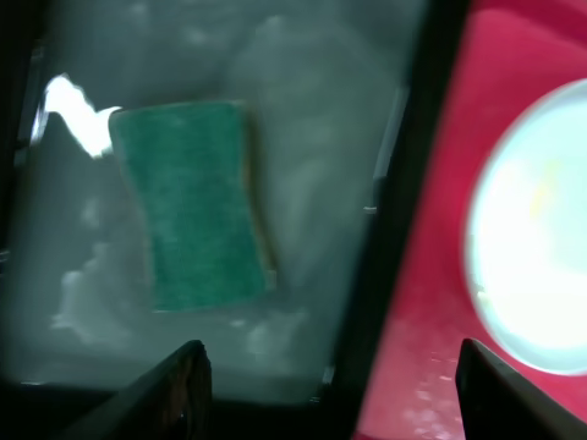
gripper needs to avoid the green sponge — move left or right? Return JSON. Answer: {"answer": "right"}
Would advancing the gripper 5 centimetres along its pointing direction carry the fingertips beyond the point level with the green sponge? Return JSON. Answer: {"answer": false}
